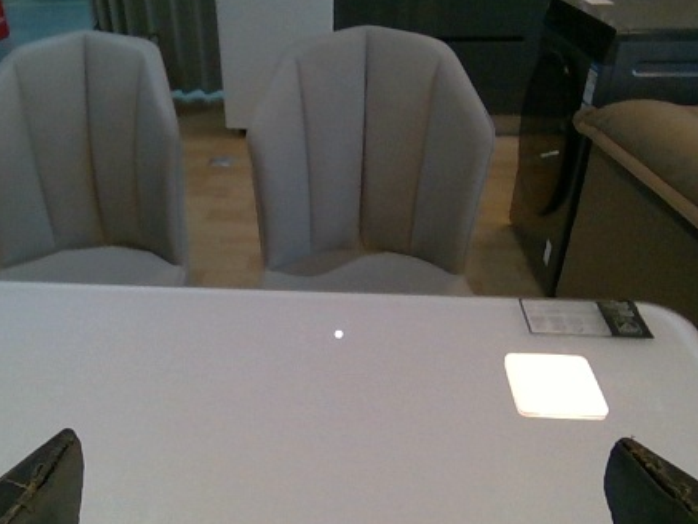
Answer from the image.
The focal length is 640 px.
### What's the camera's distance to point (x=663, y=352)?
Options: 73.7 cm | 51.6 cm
73.7 cm

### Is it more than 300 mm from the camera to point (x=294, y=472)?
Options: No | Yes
Yes

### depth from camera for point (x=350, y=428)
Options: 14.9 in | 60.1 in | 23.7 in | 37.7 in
23.7 in

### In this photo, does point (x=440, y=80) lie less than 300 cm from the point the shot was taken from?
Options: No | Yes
Yes

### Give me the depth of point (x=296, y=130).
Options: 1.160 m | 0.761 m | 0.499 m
1.160 m

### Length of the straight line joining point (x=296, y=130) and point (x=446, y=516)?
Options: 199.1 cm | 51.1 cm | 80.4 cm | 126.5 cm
80.4 cm

